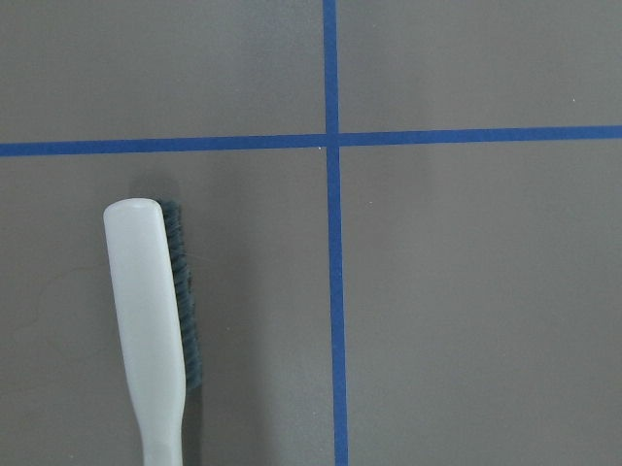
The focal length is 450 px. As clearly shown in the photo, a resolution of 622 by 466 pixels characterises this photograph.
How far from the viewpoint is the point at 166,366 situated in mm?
293

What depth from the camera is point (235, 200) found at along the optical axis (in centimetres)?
34.0

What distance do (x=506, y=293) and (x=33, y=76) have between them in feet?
1.295

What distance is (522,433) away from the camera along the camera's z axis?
34.2 centimetres

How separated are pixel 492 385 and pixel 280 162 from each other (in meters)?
0.234

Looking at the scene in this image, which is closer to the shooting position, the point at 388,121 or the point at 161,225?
the point at 161,225

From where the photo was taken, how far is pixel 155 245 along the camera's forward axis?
0.971 ft

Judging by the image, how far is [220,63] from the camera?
339 millimetres

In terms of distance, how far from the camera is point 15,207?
1.112 ft

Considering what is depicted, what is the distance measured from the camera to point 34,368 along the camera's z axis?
340 mm

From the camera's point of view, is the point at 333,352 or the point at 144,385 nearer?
the point at 144,385

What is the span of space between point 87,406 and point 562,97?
43.0 centimetres

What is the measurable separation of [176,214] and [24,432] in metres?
0.203

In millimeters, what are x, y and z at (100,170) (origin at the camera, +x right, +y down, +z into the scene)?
(-160, -46, 339)

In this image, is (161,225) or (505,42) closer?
(161,225)

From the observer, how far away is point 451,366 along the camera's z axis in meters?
0.341

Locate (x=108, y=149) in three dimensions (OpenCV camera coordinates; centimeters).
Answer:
(-15.4, -6.2, 33.9)

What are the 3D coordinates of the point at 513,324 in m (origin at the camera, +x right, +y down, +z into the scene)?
(0.153, 0.071, 0.342)

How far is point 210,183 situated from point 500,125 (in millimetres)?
224

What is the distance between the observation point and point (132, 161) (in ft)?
1.113

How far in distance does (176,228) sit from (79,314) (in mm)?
99
